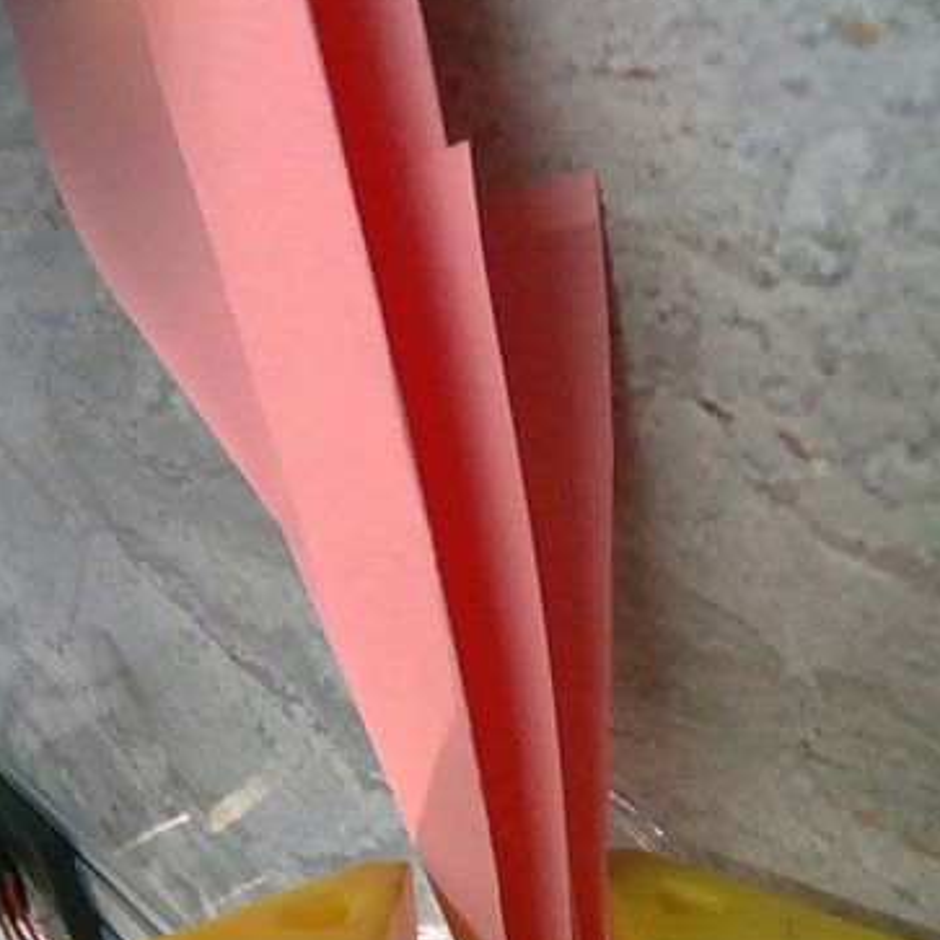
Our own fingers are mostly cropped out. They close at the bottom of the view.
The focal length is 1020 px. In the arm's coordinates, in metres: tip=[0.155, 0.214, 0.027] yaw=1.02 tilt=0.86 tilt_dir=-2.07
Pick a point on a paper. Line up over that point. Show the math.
Paper: at (226, 66)
Spot straight below the gripper: (504, 904)
Gap right in the image ≈ -0.030 m
Gap up in the image ≈ 0.071 m
Image right, in the arm's axes = (cos(yaw), sin(yaw)) = (cos(1.02), sin(1.02)) = (0.523, 0.852)
Image up, in the arm's axes = (-sin(yaw), cos(yaw)) = (-0.852, 0.523)
Move = gap right × image right + gap up × image up = -0.030 × (0.523, 0.852) + 0.071 × (-0.852, 0.523) = (-0.076, 0.012) m
New position = tip + move = (0.155, 0.214) + (-0.076, 0.012) = (0.079, 0.226) m
Distance to move = √((-0.076)² + 0.012²) = 0.077 m
Lined up to begin with (within 0.02 m)? 0.077 ≥ 0.02, so no
